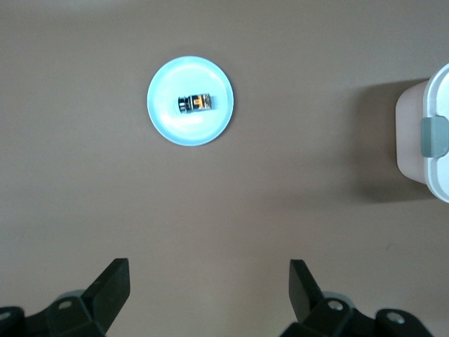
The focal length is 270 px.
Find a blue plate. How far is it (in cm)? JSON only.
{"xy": [186, 76], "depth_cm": 58.2}
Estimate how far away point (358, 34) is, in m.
0.559
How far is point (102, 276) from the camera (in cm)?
12.9
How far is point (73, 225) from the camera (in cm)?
64.6
